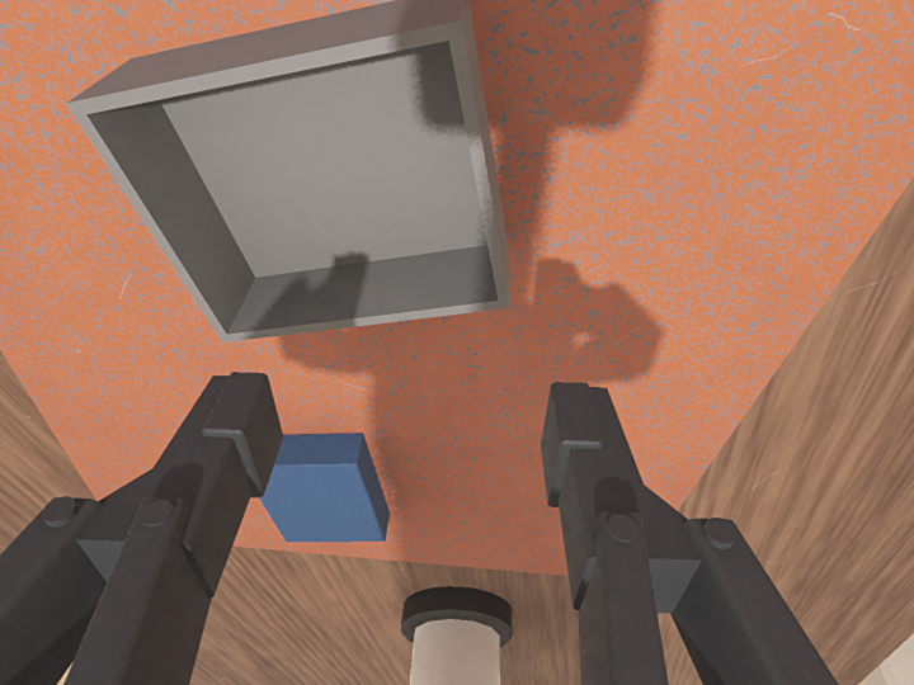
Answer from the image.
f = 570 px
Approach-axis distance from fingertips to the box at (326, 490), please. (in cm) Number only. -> 10.3
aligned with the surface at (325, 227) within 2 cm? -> Nope
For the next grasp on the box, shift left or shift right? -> left
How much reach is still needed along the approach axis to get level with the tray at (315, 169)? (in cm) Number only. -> 10.8
